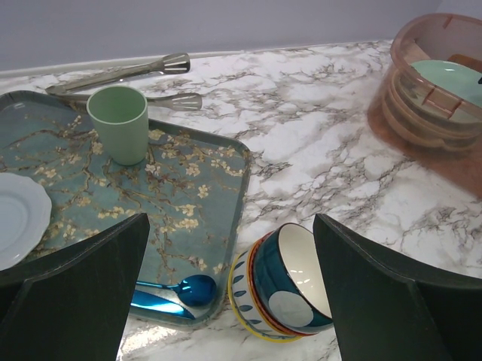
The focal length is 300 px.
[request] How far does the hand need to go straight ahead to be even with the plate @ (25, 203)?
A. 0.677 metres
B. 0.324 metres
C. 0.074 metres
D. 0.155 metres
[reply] D
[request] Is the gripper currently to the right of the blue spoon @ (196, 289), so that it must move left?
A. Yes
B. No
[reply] A
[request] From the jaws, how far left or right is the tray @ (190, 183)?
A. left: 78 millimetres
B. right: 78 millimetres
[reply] A
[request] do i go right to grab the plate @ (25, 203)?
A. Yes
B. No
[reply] B
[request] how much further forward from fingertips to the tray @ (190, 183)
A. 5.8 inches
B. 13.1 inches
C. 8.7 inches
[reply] C
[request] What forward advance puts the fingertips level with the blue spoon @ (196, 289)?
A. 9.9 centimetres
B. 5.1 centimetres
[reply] B
